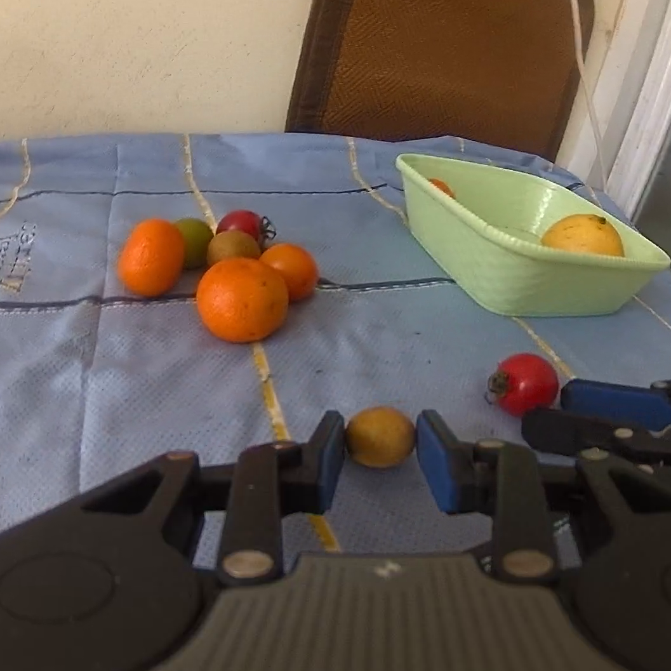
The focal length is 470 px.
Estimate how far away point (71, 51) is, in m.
0.30
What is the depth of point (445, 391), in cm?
20.7
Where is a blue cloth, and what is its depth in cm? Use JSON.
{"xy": [59, 379], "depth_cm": 15.3}
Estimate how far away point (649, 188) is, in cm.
56.6
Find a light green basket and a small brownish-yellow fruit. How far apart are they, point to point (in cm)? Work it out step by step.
Light green basket: at (483, 235), depth: about 24.5 cm
Small brownish-yellow fruit: at (381, 433), depth: about 14.8 cm
Gap across the image: about 9.5 cm
Depth gap = 24.5 - 14.8 = 9.7 cm
Total distance = sqrt(gap across the image^2 + depth gap^2) = sqrt(9.5^2 + 9.7^2) = 13.6 cm
